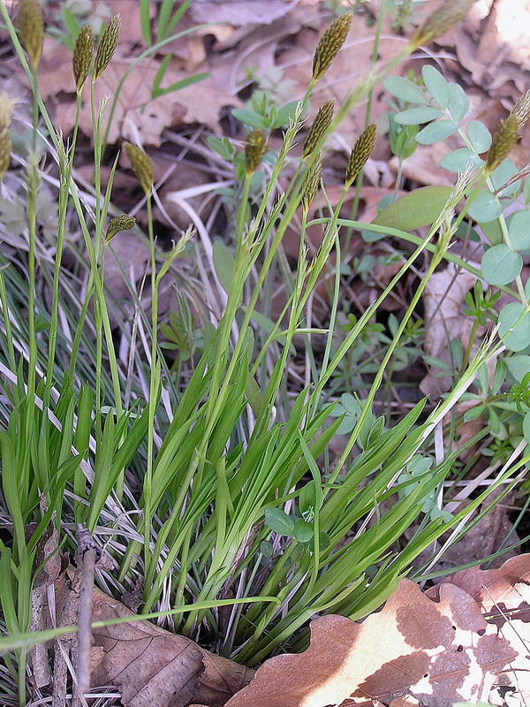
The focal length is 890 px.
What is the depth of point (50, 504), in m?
0.285
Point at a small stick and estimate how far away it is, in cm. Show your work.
Pixel: (85, 607)
Opposite edges: (79, 697), (87, 531)
Size in the image = sqrt((87 - 79)**2 + (697 - 531)**2) = 166 px
Physical size ~ 4.3 cm
Depth = focal length * physical size / size in the image = 890 * 4.3 / 166 = 23.1 cm
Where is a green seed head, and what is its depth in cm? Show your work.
Pixel: (330, 44)
Opposite edges: (314, 79), (348, 12)
Size in the image = sqrt((348 - 314)**2 + (79 - 12)**2) = 75 px
Physical size ~ 2.1 cm
Depth = focal length * physical size / size in the image = 890 * 2.1 / 75 = 24.9 cm
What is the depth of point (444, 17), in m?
0.210
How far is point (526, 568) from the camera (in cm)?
34.3
